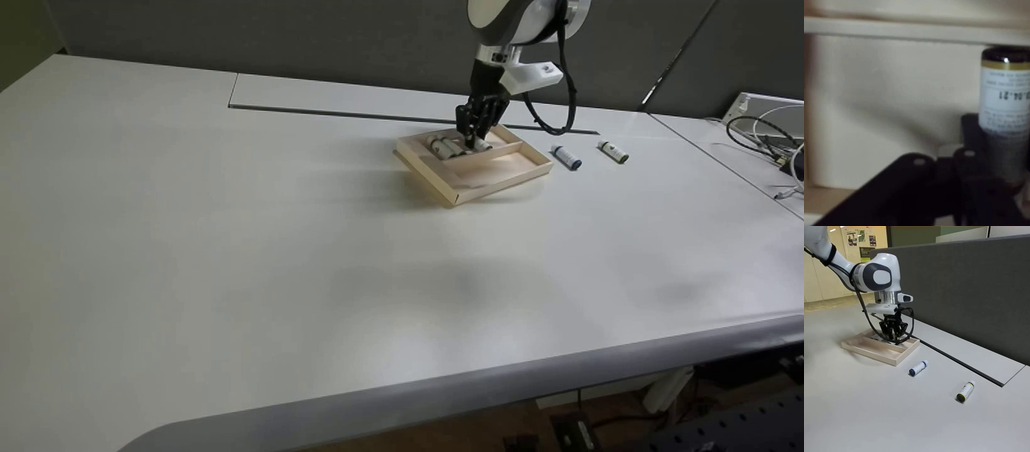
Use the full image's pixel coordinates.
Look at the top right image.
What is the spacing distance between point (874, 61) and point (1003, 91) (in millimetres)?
64

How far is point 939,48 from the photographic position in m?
0.162

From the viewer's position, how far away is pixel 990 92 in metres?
0.144

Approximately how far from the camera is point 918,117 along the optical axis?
17.3 cm

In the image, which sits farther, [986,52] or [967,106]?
[967,106]

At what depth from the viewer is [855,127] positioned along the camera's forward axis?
0.179m

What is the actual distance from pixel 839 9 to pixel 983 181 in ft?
0.350

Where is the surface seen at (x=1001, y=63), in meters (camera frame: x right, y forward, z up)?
(0.035, 0.139, 0.020)

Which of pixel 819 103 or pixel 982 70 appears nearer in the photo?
pixel 982 70

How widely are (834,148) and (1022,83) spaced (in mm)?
101

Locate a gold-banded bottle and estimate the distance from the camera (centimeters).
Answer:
(1008, 90), 14.1 centimeters

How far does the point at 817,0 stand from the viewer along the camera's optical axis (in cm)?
16.2

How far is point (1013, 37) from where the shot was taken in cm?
14.8

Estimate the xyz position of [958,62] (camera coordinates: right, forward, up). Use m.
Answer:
(0.020, 0.163, 0.024)

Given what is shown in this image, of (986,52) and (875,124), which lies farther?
(875,124)

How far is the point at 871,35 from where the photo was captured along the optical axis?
155mm

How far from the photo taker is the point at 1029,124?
0.148 metres
